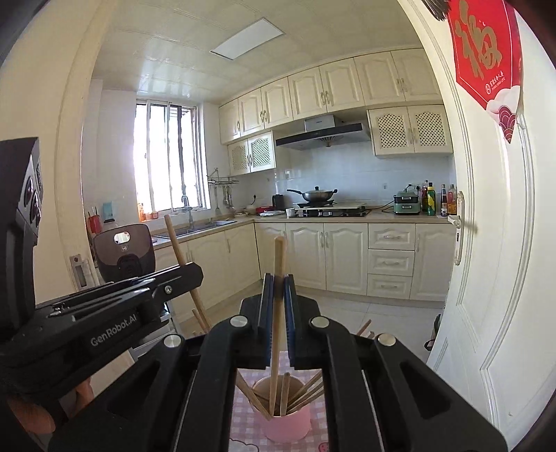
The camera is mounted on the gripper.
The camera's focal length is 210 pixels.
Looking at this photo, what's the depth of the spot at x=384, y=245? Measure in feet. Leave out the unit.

5.2

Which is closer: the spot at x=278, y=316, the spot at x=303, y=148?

spot at x=278, y=316

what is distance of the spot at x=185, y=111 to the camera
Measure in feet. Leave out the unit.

7.5

